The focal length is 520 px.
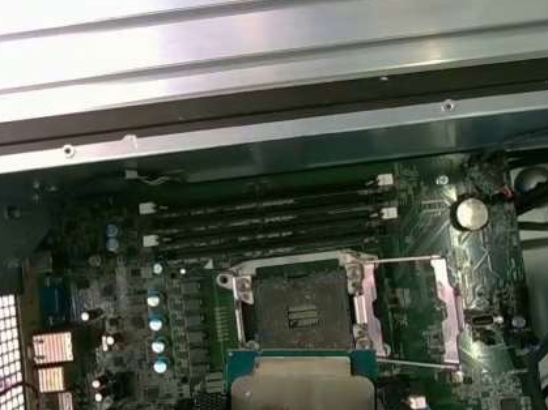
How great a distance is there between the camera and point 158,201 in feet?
1.086

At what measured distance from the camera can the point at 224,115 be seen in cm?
18.5

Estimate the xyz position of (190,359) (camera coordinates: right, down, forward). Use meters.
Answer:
(-0.052, 0.096, 0.320)

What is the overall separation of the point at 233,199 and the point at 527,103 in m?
0.190

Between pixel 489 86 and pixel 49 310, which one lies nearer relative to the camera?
pixel 489 86

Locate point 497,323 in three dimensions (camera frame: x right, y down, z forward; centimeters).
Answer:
(13.8, 7.3, 31.9)

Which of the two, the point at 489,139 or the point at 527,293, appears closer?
the point at 489,139

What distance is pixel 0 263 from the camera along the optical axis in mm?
257

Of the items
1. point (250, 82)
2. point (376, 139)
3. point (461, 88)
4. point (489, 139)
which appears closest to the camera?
point (461, 88)

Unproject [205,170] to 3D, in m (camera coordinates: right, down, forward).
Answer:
(-0.042, -0.021, 0.322)

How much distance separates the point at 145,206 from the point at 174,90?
0.298ft

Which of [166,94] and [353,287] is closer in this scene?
[353,287]

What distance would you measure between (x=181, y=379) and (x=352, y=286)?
0.401 ft

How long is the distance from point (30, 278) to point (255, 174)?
5.93 inches

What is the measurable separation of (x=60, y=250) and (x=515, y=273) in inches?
11.44

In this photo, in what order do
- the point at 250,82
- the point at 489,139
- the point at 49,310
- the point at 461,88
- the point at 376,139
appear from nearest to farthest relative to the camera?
the point at 461,88 → the point at 376,139 → the point at 489,139 → the point at 49,310 → the point at 250,82

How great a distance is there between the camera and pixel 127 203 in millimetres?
334

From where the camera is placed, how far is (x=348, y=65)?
357 mm

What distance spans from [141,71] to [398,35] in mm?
179

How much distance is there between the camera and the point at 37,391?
0.979 feet

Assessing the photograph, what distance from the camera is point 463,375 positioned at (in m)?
0.323

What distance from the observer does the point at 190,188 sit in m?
0.334

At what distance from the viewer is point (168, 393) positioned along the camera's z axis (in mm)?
324
